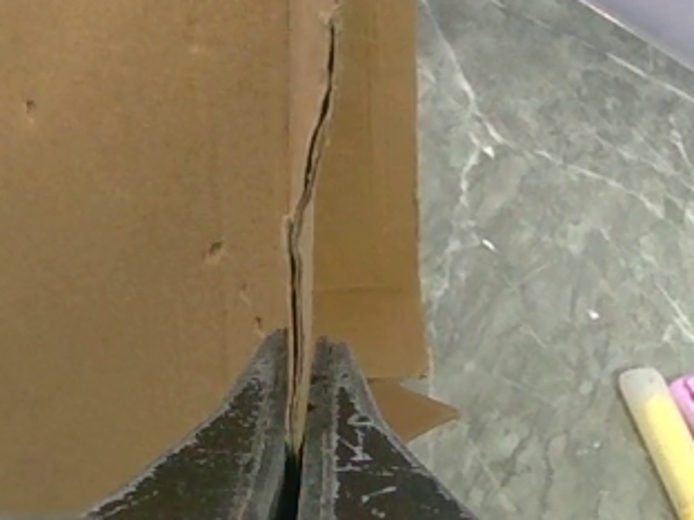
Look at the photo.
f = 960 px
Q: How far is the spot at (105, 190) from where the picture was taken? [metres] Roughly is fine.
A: Roughly 0.16m from the viewpoint.
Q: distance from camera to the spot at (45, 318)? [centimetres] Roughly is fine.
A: I'd estimate 18cm.
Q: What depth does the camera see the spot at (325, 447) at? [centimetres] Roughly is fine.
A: It's about 10cm away.
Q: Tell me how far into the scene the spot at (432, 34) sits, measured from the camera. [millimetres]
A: Estimated at 634mm.
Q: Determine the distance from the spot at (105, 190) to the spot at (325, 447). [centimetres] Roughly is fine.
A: Straight line: 8cm.
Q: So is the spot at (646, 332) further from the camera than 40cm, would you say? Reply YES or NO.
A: YES.
